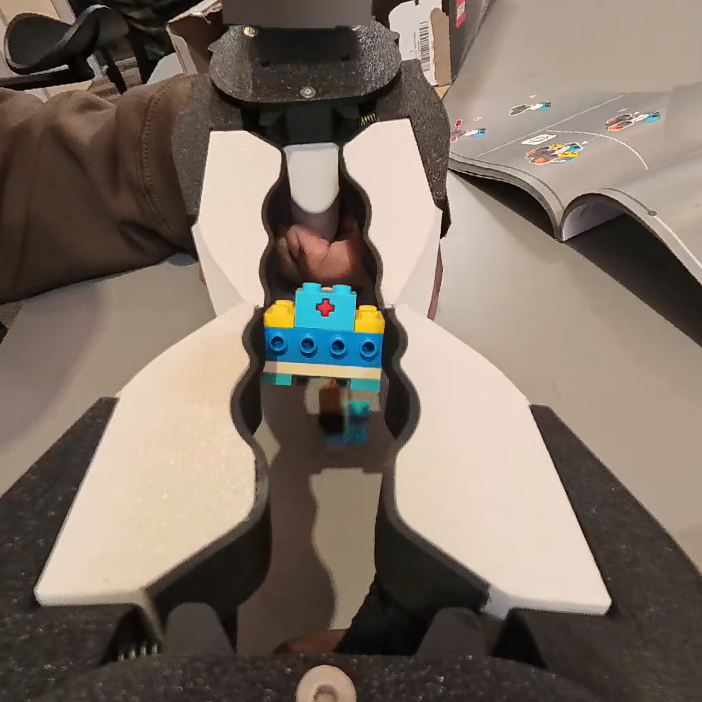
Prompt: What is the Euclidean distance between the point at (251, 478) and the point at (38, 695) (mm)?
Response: 35 mm.

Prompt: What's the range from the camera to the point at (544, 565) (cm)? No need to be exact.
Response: 7 cm.

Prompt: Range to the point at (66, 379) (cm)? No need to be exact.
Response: 27 cm.

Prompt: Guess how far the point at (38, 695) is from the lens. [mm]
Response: 52 mm.

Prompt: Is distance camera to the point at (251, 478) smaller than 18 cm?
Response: Yes.

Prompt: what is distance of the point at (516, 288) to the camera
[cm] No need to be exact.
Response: 25 cm.

